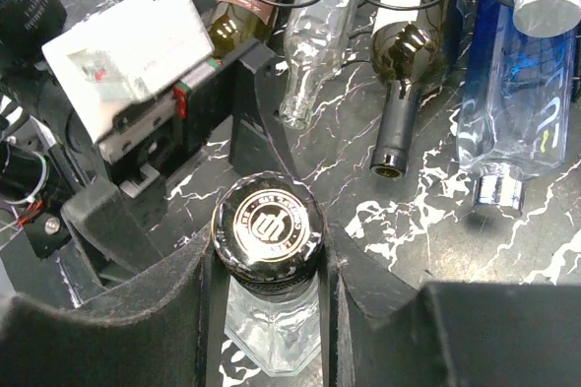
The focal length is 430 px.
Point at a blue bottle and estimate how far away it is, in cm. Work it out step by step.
Position in the image: (521, 66)
Opposite edges: (463, 100), (567, 116)
Size in pixels = √((567 - 463)² + (116 - 100)²) = 105 px
True size ≈ 7.8 cm
Depth = focal length × true size / size in pixels = 430 × 7.8 / 105 = 31.9 cm
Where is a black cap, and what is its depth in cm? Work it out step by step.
Position in the image: (269, 226)
Opposite edges: (237, 182), (304, 282)
Size in pixels = √((304 - 237)² + (282 - 182)²) = 120 px
True size ≈ 3.1 cm
Depth = focal length × true size / size in pixels = 430 × 3.1 / 120 = 11.1 cm
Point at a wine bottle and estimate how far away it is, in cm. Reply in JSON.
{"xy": [242, 17], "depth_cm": 41.2}
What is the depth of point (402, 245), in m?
0.363
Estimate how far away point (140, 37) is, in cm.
14.8
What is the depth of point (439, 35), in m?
0.343
